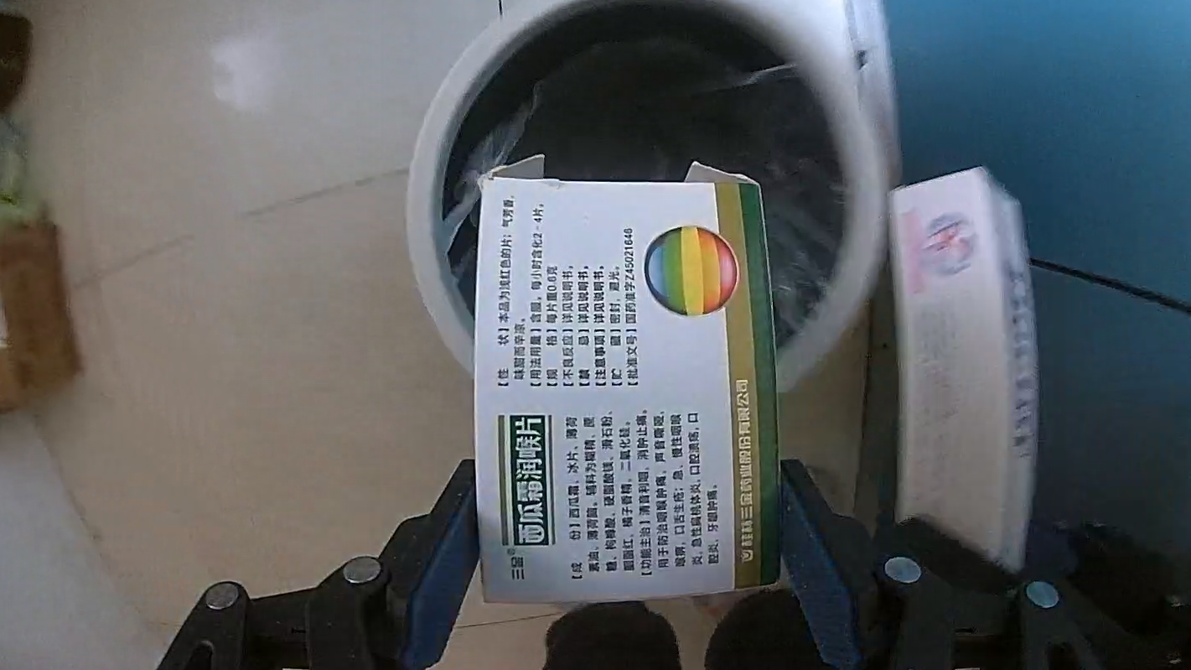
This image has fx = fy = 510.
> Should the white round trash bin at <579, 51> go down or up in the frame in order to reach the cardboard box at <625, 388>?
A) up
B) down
B) down
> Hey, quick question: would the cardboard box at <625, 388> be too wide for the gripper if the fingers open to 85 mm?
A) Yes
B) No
B) No
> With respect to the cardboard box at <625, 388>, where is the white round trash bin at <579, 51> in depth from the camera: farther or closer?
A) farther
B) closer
A) farther
